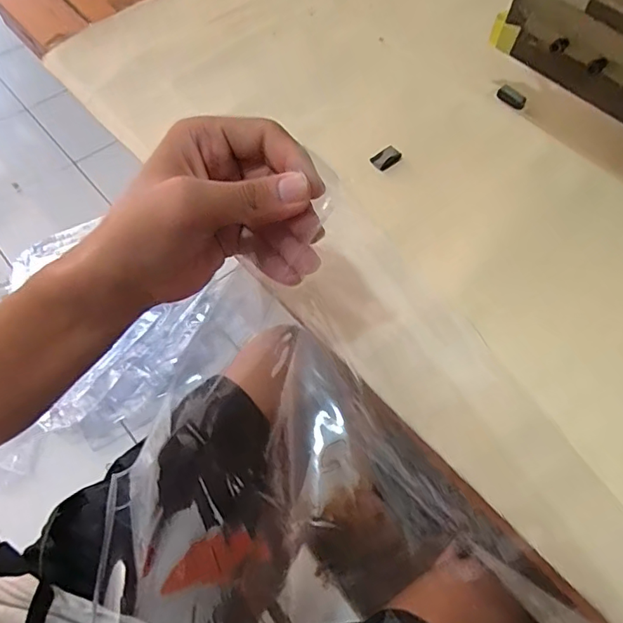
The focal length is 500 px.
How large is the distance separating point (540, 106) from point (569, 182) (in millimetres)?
88

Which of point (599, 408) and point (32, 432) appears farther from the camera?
point (32, 432)

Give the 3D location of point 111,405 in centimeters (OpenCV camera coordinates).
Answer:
(-43.8, 20.6, 108.9)

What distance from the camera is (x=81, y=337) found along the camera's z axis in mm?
272

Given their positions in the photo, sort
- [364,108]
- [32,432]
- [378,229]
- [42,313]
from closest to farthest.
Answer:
1. [42,313]
2. [378,229]
3. [364,108]
4. [32,432]

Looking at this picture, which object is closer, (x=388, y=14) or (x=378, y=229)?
(x=378, y=229)

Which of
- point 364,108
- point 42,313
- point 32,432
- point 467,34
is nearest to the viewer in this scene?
point 42,313

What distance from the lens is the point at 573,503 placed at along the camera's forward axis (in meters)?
0.256

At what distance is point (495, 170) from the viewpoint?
38.5cm

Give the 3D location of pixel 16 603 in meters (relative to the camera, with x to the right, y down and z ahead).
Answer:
(-0.242, 0.239, 0.408)

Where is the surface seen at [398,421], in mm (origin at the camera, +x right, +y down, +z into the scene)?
(49, 62, 280)

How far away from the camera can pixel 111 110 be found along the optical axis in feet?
1.361

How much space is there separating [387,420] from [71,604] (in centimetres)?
32.7

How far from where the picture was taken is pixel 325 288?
1.045 ft

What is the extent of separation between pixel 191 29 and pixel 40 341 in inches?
12.56

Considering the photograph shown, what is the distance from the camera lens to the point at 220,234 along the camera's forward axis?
0.240 meters

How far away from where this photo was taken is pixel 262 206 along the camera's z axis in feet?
0.747

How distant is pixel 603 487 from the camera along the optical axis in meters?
0.263

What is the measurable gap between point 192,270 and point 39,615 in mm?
322

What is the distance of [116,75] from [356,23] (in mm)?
231

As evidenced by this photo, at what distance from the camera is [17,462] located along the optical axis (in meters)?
1.080

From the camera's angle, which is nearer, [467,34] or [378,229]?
[378,229]

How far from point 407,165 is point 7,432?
34.0cm
